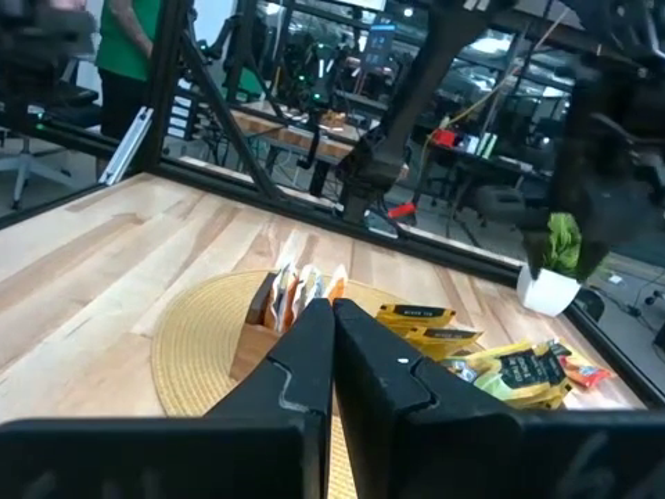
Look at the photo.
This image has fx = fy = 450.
Estimate depth: the spot at <147, 196>. Roughly is fine.
65 centimeters.

I want to know how far the spot at <301, 39> is from the camera. Roughly is fine.
301 centimeters.

I want to know how far the spot at <175, 155> is from the camera. Roughly is fine.
80 centimeters.

Need depth of the spot at <180, 340> from the camera. Roughly is fine.
37 centimeters.

The spot at <640, 433> and the spot at <522, 211>: which is further from the camera?
The spot at <522, 211>.

